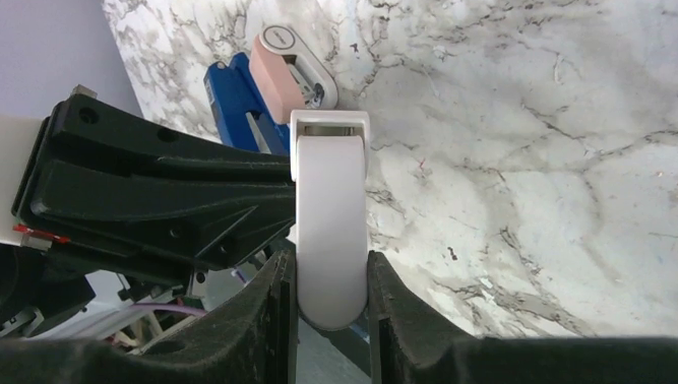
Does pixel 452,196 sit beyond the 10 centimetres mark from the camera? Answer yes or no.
Yes.
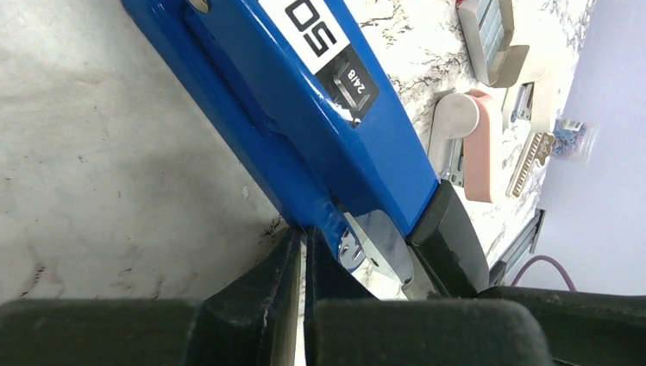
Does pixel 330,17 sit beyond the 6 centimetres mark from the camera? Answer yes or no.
Yes.
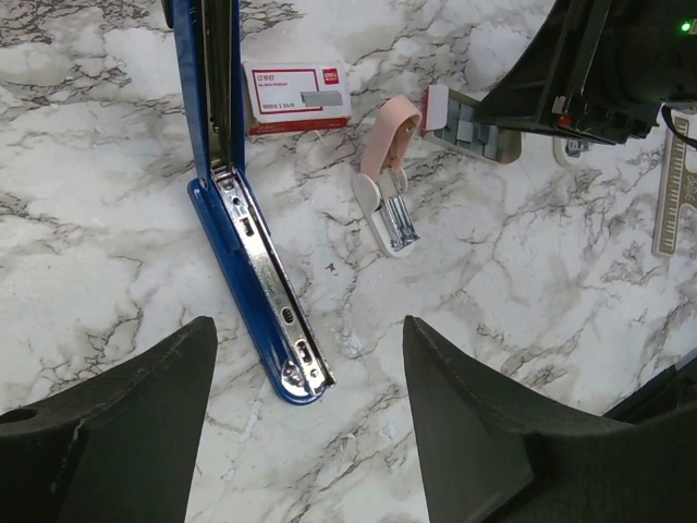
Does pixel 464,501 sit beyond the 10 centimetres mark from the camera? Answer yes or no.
No.
